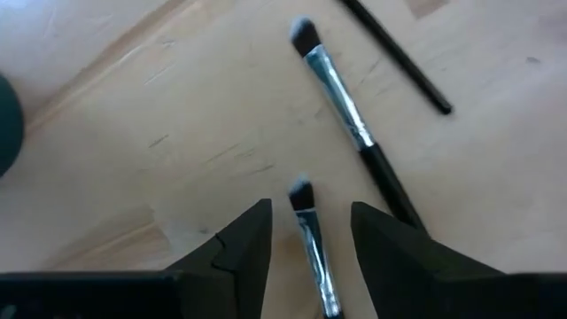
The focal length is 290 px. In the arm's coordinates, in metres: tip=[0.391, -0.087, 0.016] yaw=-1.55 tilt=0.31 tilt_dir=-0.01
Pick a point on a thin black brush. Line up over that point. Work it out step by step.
Thin black brush: pixel (315, 244)
Where the gripper would land: (312, 212)
Offset right in the picture ≈ 0.002 m
Offset up in the picture ≈ -0.012 m
Picture right, in the arm's axes = (cos(yaw), sin(yaw)) = (cos(-1.55), sin(-1.55)) = (0.021, -1.000)
Picture up, in the arm's axes = (-sin(yaw), cos(yaw)) = (1.000, 0.021)
Move = offset right × picture right + offset up × picture up = 0.002 × (0.021, -1.000) + (-0.012) × (1.000, 0.021) = (-0.012, -0.002) m
Target = tip + move = (0.391, -0.087) + (-0.012, -0.002) = (0.379, -0.089) m
Distance to move = √((-0.012)² + (-0.002)²) = 0.012 m
Lined up already (within 0.02 m)? 0.012 < 0.02, so yes
